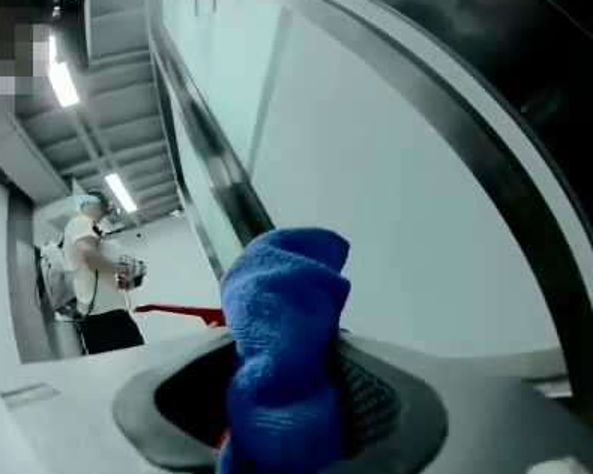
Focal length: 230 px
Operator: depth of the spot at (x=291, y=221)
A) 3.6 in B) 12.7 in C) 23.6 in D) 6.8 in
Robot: C) 23.6 in
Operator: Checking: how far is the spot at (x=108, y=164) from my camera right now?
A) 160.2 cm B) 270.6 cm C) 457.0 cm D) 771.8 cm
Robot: B) 270.6 cm
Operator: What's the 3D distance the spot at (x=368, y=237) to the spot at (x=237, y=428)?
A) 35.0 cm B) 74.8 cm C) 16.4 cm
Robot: A) 35.0 cm
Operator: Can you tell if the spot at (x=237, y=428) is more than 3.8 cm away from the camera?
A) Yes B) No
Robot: A) Yes
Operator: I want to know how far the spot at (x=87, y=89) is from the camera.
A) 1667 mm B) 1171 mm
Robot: A) 1667 mm
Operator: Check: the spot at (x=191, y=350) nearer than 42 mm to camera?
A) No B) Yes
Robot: A) No
